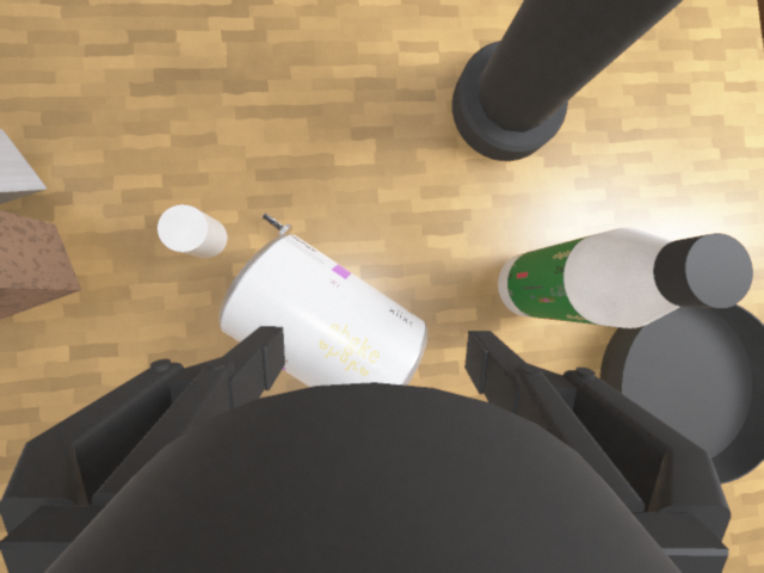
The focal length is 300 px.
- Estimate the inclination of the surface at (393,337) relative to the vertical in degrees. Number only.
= 60
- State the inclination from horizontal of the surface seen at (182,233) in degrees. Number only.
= 0
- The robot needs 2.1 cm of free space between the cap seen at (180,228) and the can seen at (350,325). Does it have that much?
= yes
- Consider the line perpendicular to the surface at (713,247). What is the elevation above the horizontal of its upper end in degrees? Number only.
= 90
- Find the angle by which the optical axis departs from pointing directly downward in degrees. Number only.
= 6
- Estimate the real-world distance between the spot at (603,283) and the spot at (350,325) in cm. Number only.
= 12.9
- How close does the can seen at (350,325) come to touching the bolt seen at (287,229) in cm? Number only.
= 1.4
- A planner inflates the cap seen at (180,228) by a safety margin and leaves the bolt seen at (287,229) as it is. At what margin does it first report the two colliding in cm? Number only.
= 3.0
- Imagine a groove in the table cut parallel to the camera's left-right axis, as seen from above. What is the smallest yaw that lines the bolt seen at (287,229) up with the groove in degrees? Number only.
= 36
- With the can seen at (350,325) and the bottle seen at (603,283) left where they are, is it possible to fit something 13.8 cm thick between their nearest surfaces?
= no
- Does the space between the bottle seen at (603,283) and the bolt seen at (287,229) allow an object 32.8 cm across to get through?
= no
